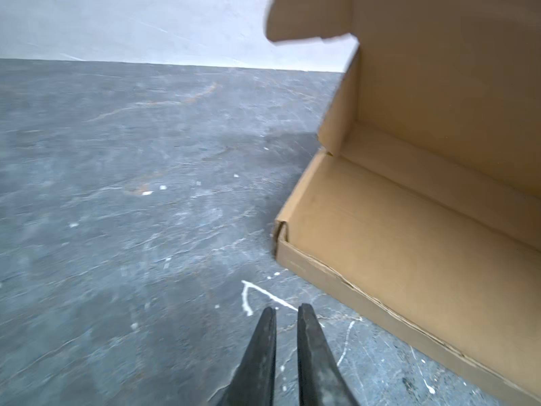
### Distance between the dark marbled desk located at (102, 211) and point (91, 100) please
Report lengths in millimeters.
About 184mm.

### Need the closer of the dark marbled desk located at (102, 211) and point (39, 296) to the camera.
The nearer one is point (39, 296).

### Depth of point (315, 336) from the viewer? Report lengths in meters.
Around 0.073m.

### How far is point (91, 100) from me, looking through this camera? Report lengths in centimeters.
Estimated at 31.0cm.

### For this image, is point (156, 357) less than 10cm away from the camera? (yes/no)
no

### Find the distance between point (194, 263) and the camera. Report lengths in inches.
Close to 7.6in.

